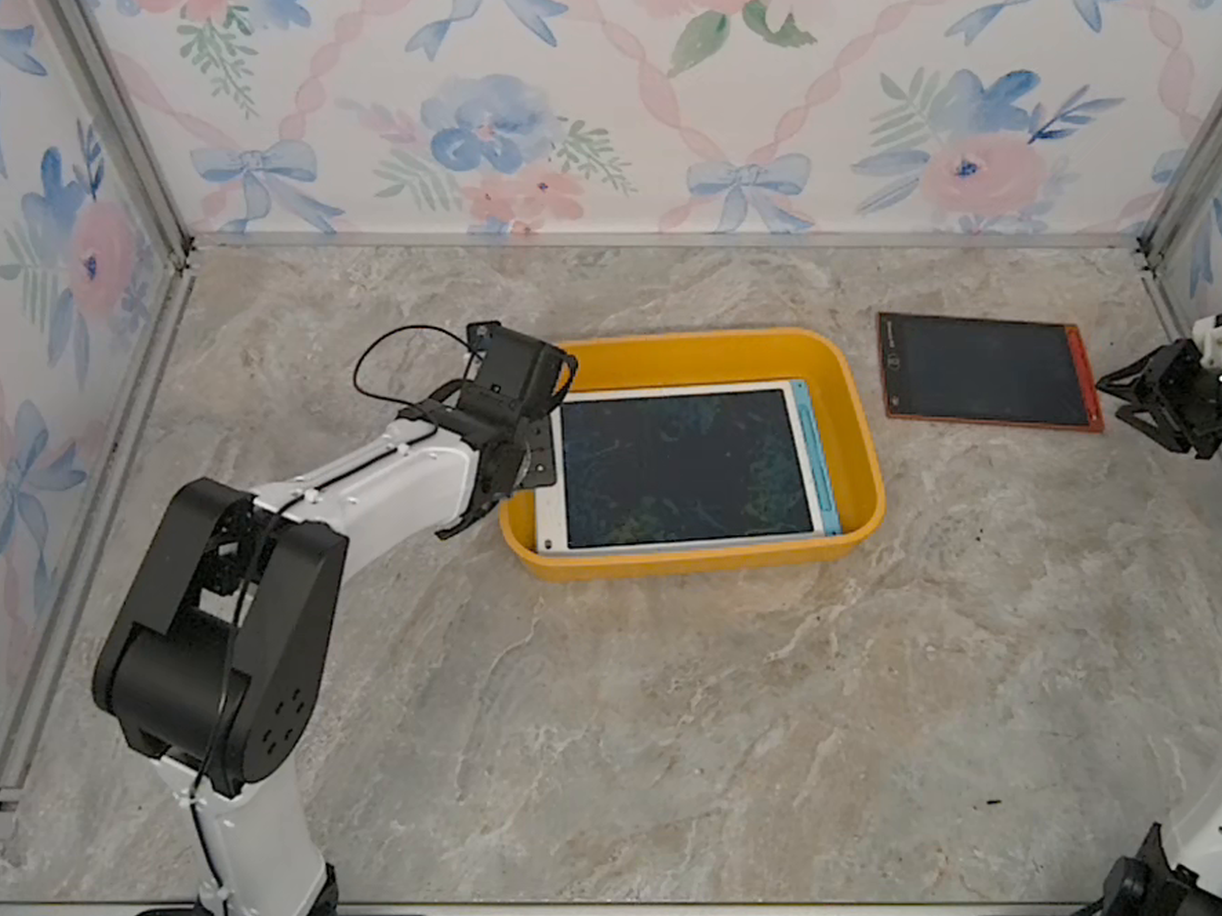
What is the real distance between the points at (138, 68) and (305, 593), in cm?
79.8
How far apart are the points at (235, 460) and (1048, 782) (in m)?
0.80
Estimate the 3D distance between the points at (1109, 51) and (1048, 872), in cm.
78.4
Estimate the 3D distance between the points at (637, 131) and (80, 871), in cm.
86.1
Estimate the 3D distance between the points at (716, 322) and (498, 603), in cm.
40.6
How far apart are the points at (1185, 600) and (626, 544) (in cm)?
51.5
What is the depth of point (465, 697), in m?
0.89
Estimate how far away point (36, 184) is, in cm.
99.4
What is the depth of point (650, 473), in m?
1.00
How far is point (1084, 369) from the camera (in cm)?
111.1
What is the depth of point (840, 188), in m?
1.22
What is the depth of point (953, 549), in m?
0.98
